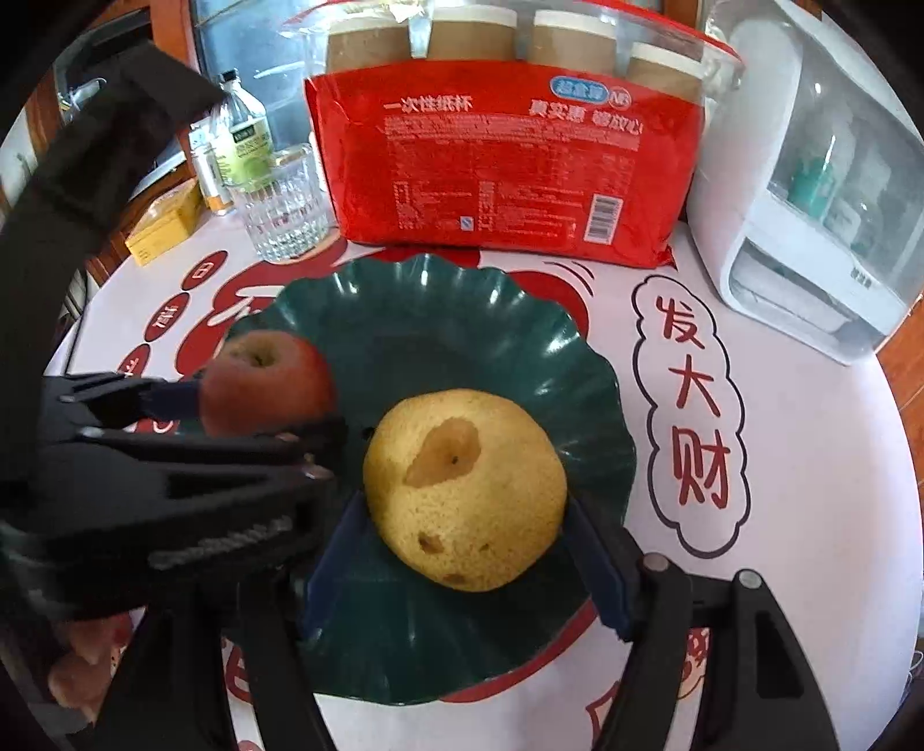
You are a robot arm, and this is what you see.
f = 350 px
Prompt: Can you estimate how wide the yellow pear at 465,489 actually is, in cm? Tell me briefly.
Response: The yellow pear at 465,489 is roughly 5.8 cm across.

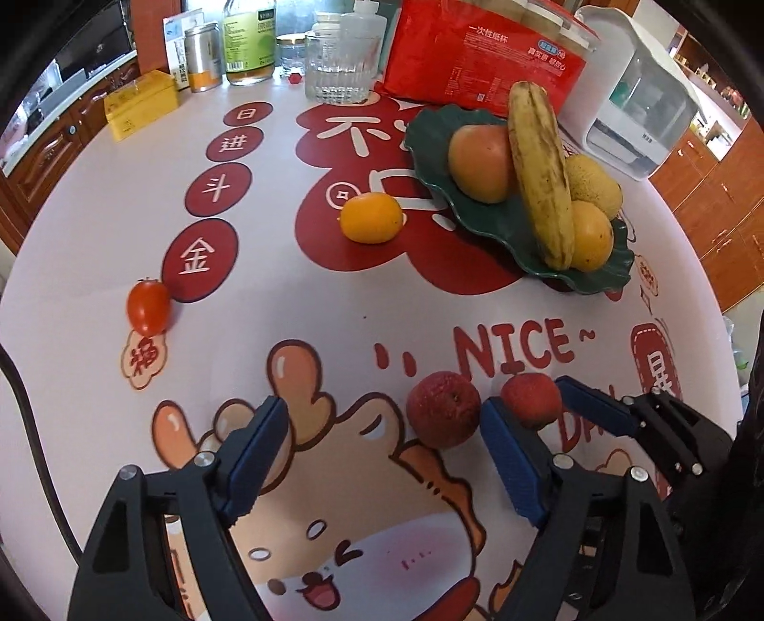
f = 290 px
Prompt: Can you estimate how wide the tangerine at 372,217 actually is, in cm? Tell me briefly.
Response: The tangerine at 372,217 is roughly 3.8 cm across.

